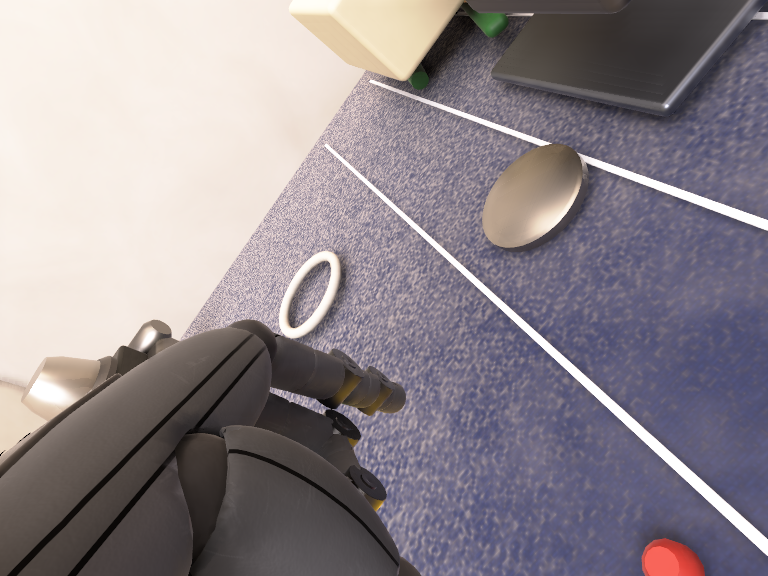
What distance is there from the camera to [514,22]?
0.540 metres

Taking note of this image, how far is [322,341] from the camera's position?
21.35 inches

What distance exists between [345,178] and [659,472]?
1.778 ft

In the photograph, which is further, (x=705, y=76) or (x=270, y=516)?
(x=705, y=76)

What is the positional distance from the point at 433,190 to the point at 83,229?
4.720ft

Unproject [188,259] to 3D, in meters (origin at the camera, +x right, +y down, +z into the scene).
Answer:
(-0.664, -0.097, 1.716)

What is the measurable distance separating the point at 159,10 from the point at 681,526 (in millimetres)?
1618

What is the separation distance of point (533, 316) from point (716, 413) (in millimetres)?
126

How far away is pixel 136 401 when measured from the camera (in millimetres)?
77

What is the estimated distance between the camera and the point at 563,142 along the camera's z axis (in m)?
0.399

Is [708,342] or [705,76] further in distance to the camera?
[705,76]

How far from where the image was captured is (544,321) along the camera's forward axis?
0.335m

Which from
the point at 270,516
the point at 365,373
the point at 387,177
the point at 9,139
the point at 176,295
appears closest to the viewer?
the point at 270,516

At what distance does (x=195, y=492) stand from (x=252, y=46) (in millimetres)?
1641

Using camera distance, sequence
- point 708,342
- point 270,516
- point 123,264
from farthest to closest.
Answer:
point 123,264 > point 708,342 > point 270,516

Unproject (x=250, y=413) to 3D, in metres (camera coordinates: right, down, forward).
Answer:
(-0.025, 0.024, 0.096)

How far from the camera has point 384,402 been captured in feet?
0.564

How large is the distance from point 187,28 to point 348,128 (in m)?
0.947

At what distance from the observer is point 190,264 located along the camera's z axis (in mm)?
1726

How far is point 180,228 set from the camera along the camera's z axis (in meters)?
1.660

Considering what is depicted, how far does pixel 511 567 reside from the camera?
0.912ft

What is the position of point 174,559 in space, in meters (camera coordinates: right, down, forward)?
(-0.026, 0.034, 0.064)

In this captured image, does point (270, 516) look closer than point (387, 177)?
Yes
